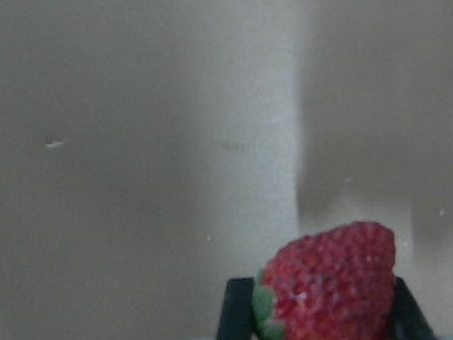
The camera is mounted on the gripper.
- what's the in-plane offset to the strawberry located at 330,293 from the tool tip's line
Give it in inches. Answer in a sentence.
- In the plane normal to the approach direction, the tool must move to align with the strawberry located at 330,293 by 0.1 inches right and 0.7 inches up.
